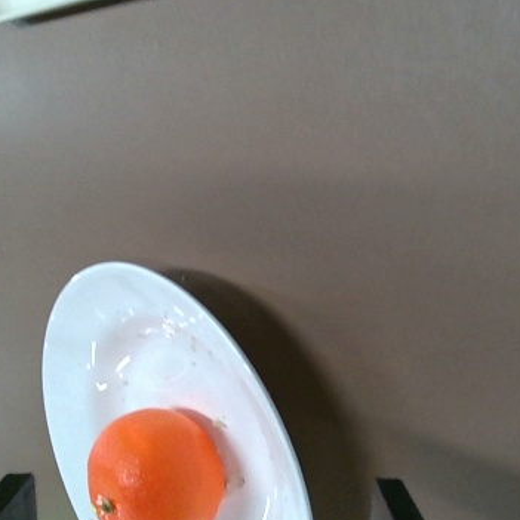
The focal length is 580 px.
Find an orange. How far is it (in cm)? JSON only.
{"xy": [156, 468], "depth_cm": 27.5}
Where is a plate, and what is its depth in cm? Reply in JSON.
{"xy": [132, 345], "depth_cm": 33.8}
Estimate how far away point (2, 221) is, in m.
0.455
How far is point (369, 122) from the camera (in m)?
0.217
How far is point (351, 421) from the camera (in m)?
0.252
